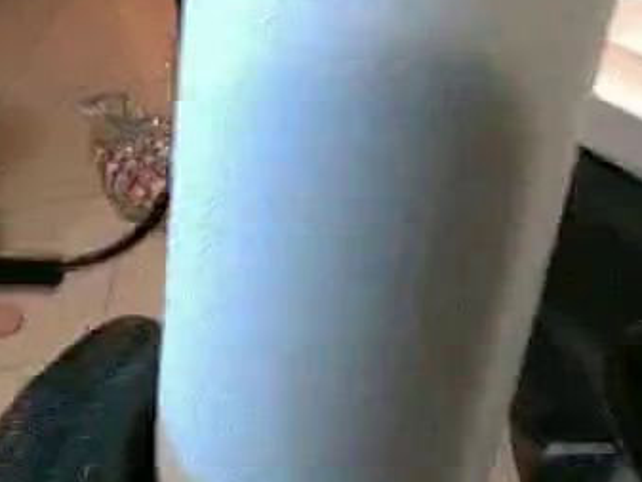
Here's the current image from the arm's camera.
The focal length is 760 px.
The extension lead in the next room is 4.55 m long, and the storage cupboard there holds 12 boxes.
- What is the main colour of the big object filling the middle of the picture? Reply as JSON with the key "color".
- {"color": "white"}
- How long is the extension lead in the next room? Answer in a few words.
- 4.55 m long
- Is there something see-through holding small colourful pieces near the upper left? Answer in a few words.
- Yes, there is.
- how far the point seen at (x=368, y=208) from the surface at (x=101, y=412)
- 35 mm
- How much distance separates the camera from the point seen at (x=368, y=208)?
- 57 mm
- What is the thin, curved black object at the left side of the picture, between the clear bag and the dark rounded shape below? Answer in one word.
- Cable
